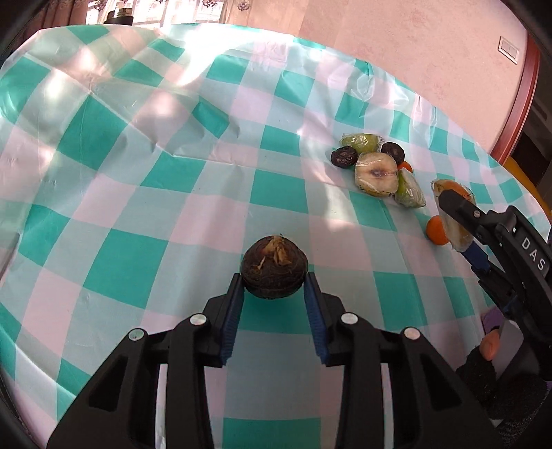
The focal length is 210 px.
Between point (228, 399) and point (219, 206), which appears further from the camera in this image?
point (219, 206)

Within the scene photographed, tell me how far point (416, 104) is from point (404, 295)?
374 mm

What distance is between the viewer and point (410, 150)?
1.086 ft

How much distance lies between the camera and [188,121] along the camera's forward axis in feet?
0.688

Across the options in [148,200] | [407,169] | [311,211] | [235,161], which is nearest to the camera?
[148,200]

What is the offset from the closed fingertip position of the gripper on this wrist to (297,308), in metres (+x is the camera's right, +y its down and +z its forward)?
(0.015, 0.019, 0.003)

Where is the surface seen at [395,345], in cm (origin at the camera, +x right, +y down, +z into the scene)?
(4.7, 4.6, 6.4)

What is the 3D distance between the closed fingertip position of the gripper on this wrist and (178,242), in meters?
0.076

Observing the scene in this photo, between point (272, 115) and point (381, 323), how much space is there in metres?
0.299

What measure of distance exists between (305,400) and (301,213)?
15.4cm

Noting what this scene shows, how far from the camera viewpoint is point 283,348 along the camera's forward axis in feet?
0.372

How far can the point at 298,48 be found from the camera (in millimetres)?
253

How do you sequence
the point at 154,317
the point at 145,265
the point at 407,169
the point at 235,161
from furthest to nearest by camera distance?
the point at 407,169 → the point at 235,161 → the point at 145,265 → the point at 154,317

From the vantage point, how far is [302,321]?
0.420 feet

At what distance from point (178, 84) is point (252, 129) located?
12.5cm

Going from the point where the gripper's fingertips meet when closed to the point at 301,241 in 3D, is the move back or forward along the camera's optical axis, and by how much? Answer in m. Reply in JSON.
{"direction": "forward", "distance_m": 0.044}

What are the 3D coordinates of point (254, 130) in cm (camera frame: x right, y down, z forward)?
(-2.9, -14.0, 28.4)

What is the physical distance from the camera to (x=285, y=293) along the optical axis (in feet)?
0.372

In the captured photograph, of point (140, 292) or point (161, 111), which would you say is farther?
point (161, 111)

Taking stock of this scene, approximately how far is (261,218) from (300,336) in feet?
0.332

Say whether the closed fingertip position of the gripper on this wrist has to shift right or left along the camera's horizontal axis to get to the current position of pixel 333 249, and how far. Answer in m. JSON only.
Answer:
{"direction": "right", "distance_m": 0.050}

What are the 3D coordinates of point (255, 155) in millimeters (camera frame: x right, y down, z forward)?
(-24, -88, 251)

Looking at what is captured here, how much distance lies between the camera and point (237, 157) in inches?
9.45

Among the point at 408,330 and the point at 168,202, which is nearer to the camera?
the point at 408,330

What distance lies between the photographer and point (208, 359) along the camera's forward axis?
64 mm

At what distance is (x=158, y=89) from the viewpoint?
167 mm

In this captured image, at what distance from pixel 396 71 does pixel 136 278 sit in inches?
36.81
